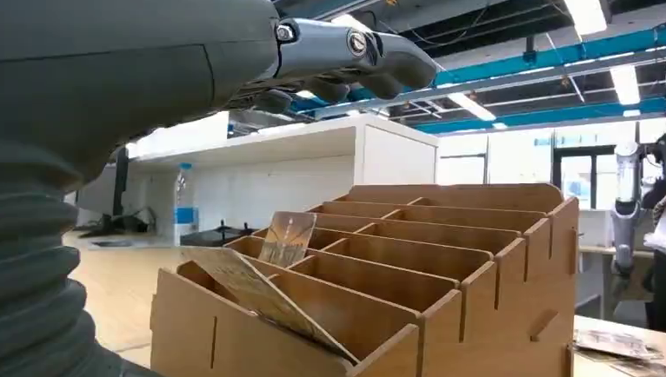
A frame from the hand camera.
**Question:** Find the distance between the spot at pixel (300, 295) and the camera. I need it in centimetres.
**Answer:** Close to 19.0 centimetres.

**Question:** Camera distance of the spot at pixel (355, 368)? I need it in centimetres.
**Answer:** 11.4 centimetres, roughly.

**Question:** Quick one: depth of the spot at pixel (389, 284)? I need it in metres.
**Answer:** Its depth is about 0.178 metres.

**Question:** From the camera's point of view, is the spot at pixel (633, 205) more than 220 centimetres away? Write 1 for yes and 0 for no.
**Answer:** 0

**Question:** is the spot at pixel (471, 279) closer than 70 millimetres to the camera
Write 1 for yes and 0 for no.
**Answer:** 0

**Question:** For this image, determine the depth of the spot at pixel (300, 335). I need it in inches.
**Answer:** I'd say 5.5 inches.

